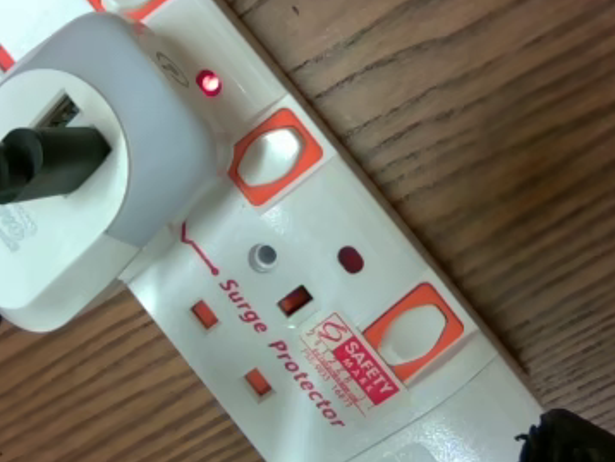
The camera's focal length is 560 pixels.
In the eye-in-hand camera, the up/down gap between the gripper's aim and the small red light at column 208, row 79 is 4.9 cm up.
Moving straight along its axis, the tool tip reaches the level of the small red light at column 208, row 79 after 6.5 cm.
